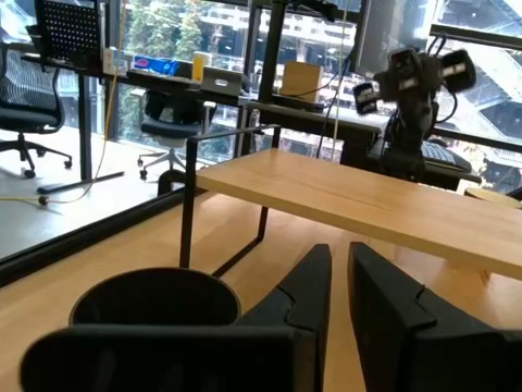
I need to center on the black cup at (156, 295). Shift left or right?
left
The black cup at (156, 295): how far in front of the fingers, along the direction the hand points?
about 7.5 centimetres
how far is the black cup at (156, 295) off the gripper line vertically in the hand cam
6.6 centimetres down
